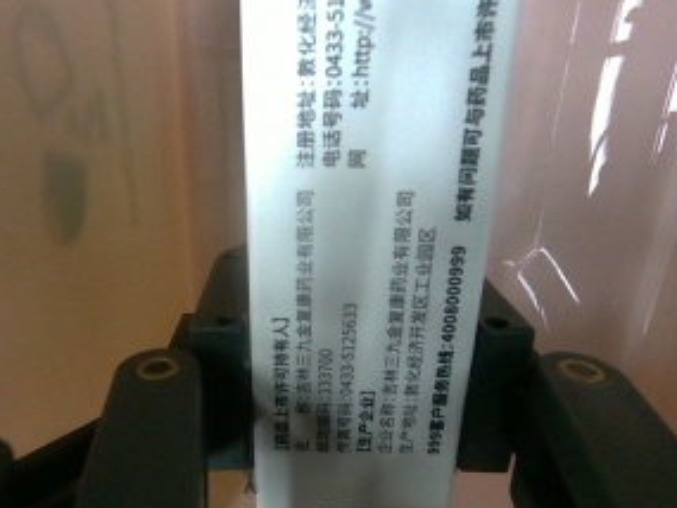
Prompt: I want to know how far pixel x=419, y=112 is from the camera. In cm, please. Tell me briefly.
Response: Estimated at 6.3 cm.

Prompt: What's the range from the camera to the narrow white medicine carton @ x=367, y=193? In cm, please. Tell me briefly.
Response: Looks like 6.6 cm.

